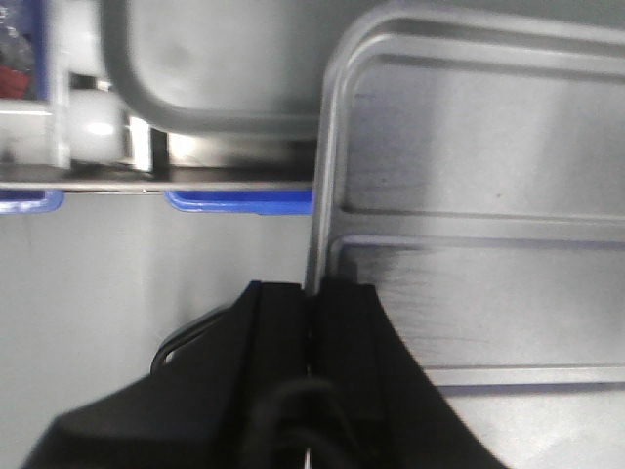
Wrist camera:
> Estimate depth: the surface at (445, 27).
0.127 meters
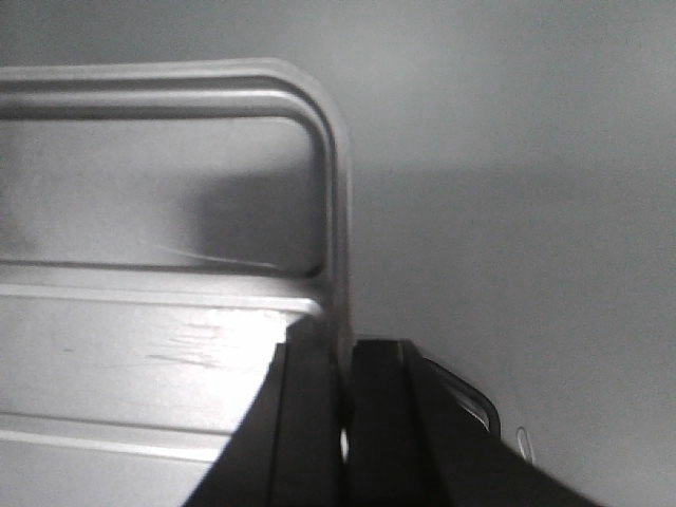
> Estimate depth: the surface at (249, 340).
0.140 meters
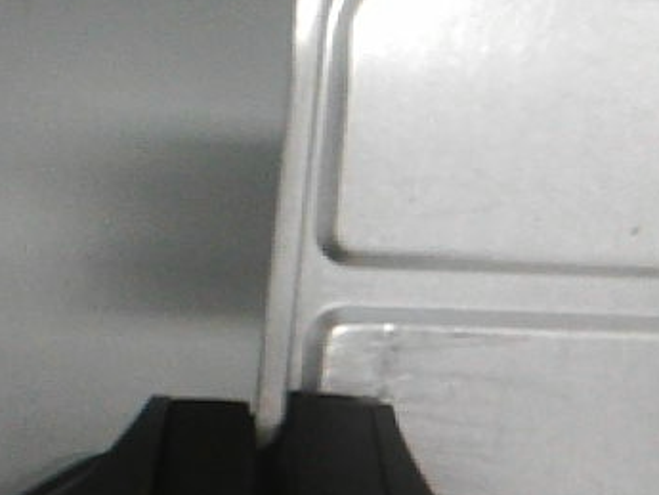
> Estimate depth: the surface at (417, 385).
0.141 meters
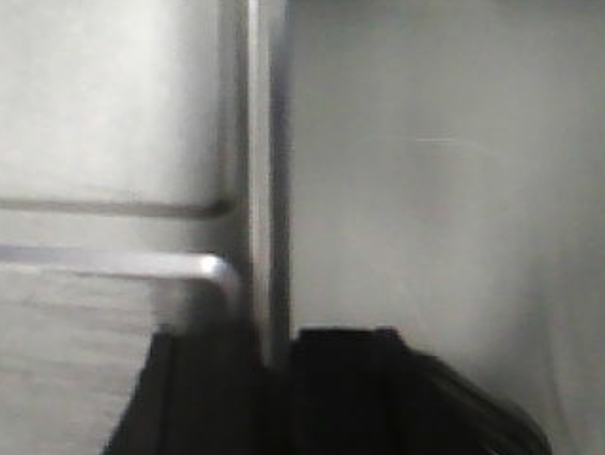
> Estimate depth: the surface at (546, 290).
0.962 meters
